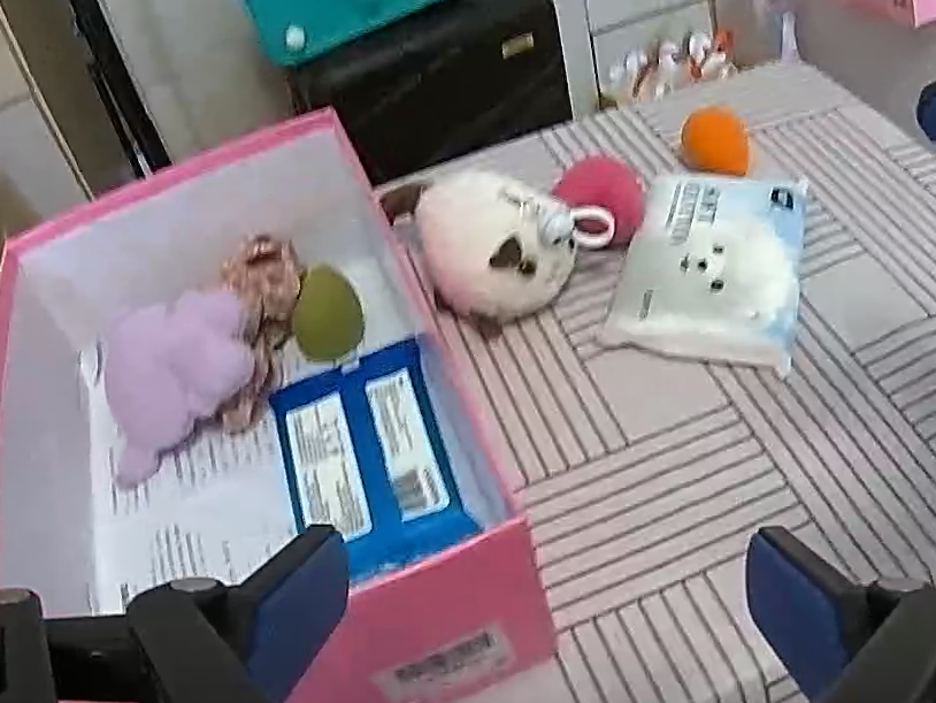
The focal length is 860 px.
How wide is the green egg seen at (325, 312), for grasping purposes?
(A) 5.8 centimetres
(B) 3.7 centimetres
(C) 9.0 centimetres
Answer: (B)
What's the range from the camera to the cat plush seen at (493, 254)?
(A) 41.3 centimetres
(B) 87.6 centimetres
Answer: (A)
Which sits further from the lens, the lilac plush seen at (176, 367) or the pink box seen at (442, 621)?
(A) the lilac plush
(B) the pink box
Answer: (A)
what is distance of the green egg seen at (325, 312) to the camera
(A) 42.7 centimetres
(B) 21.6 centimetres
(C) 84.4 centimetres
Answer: (A)
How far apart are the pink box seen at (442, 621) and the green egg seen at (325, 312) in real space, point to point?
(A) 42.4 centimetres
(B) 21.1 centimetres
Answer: (B)
